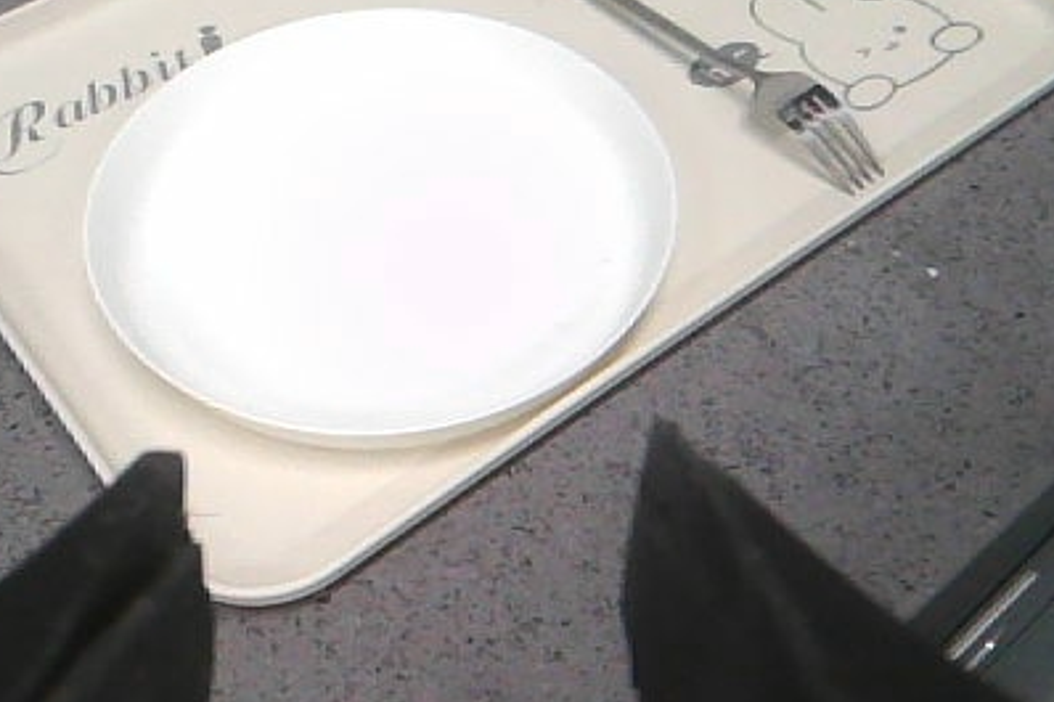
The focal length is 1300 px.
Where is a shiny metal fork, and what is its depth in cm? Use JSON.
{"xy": [787, 99], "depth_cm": 43.0}
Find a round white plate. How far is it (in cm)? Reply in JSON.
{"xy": [382, 223], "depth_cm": 41.3}
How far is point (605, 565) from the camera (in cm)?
33.5
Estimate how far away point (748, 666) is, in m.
0.09
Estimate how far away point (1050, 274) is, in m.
0.39
